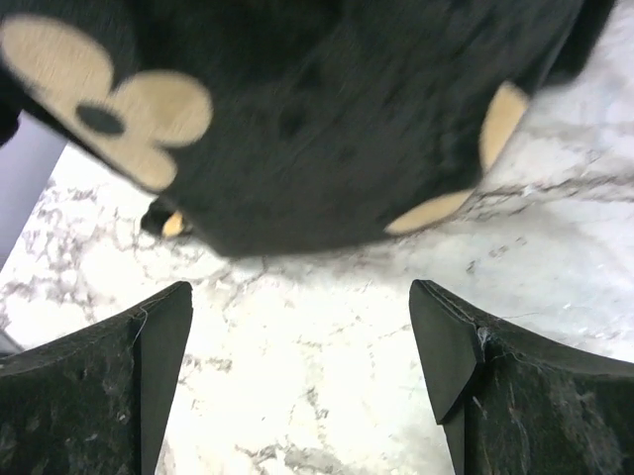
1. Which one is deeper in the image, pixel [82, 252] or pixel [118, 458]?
pixel [82, 252]
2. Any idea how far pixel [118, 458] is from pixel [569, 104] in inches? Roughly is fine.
13
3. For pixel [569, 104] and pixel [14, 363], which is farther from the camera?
pixel [569, 104]
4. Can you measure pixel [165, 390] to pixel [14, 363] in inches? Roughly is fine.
2
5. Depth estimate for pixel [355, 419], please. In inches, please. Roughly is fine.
11
